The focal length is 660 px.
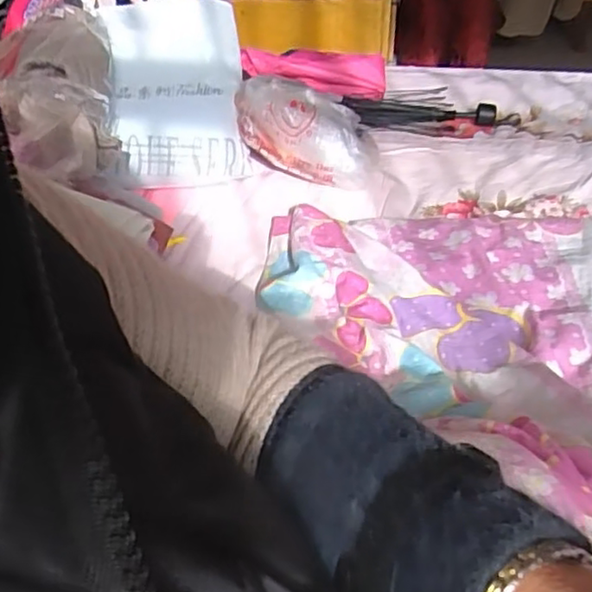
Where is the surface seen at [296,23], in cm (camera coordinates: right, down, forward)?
(0.2, -55.3, 133.6)

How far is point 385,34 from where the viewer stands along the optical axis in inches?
52.92

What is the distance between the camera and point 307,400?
0.932ft

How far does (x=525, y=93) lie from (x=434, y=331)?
2.138ft

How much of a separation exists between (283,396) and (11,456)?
18.9 centimetres

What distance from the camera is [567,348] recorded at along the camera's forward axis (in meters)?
0.72

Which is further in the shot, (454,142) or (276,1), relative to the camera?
(276,1)

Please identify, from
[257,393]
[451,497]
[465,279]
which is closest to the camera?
[451,497]

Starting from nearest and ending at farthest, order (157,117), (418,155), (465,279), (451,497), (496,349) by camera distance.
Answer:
(451,497), (496,349), (465,279), (157,117), (418,155)

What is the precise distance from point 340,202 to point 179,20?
1.160ft

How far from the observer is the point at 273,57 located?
1153mm

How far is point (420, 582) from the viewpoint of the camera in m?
0.21

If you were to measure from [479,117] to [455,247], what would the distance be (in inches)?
14.23

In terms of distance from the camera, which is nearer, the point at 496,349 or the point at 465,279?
the point at 496,349

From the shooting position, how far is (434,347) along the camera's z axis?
723 mm

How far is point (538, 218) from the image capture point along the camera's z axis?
36.55 inches

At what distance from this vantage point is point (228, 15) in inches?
39.43

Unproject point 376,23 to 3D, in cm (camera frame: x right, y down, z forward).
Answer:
(16.1, -54.4, 131.3)

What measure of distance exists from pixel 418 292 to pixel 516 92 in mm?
592

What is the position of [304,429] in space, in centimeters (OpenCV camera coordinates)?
(0.4, 5.5, 27.4)

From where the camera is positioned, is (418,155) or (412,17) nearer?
(418,155)

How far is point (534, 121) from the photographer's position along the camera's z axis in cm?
110.2

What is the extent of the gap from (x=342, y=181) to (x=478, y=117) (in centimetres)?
29.7
